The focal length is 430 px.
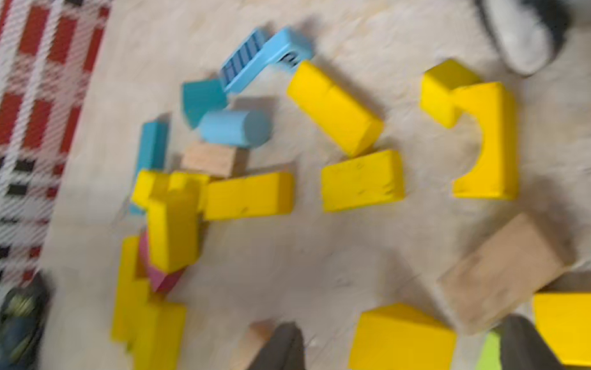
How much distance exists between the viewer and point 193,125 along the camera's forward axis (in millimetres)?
460

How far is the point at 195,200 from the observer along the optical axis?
418 millimetres

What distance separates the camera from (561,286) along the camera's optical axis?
0.20m

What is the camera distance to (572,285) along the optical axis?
201 mm

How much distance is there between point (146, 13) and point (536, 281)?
553 mm

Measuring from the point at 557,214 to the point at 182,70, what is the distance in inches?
16.19

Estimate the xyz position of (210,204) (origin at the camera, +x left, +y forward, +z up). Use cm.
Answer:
(6.7, 40.5, -1.2)

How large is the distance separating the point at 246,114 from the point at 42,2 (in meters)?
0.46

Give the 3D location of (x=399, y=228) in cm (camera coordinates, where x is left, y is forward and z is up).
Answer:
(-6.9, 28.0, -2.6)

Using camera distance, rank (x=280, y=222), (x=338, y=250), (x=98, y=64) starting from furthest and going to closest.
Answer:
(x=98, y=64) → (x=280, y=222) → (x=338, y=250)

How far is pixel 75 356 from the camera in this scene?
1.863 feet

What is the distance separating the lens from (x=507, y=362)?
0.295ft

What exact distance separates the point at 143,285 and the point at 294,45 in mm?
258

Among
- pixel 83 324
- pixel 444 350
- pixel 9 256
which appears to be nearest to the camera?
pixel 444 350

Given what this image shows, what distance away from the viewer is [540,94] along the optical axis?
21.7cm

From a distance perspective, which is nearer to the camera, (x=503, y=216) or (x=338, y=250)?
(x=503, y=216)

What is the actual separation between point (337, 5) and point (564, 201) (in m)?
0.23

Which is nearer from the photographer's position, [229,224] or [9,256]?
[229,224]

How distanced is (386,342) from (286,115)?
193mm

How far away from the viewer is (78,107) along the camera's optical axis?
2.375 ft

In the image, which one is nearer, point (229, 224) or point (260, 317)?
point (260, 317)

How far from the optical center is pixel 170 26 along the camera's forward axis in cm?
53.4

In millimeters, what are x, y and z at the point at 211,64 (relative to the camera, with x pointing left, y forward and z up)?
(82, 461, 118)
